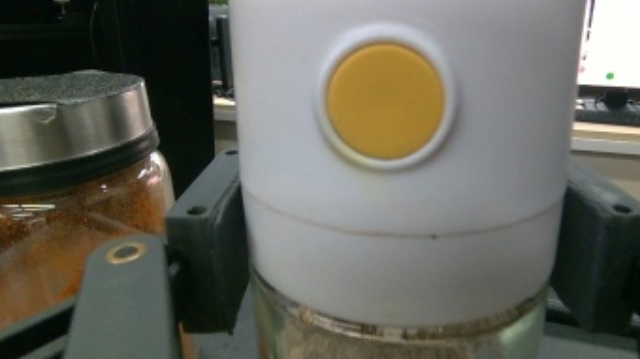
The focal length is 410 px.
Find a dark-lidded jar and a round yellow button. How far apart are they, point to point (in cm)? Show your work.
Dark-lidded jar: pixel (64, 188), depth ≈ 11.0 cm
Round yellow button: pixel (384, 91), depth ≈ 5.1 cm
Difference in the image plane ≈ 8.4 cm
Depth difference = 11.0 - 5.1 = 5.9 cm
Straight-line distance = √(difference in the image plane² + depth difference²) = √(8.4² + 5.9²) = 10.3 cm
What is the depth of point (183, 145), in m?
1.469
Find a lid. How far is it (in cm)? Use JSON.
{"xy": [32, 121], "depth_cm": 10.4}
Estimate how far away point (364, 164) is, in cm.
5.4
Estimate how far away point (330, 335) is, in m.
0.064
